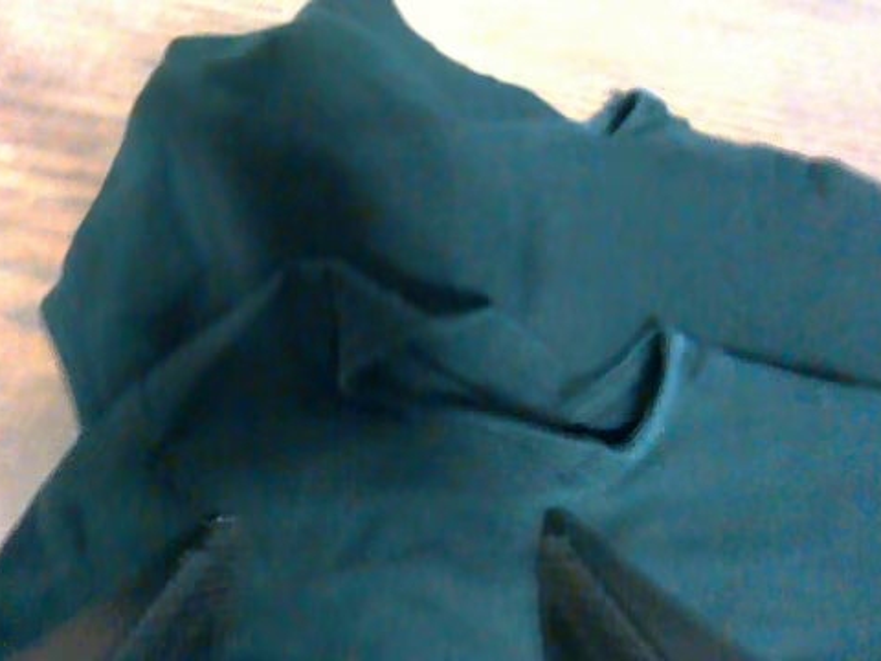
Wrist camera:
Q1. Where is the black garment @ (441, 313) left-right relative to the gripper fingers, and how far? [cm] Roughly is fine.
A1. right 2

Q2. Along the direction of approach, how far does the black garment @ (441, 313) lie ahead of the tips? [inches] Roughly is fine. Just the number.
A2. 4

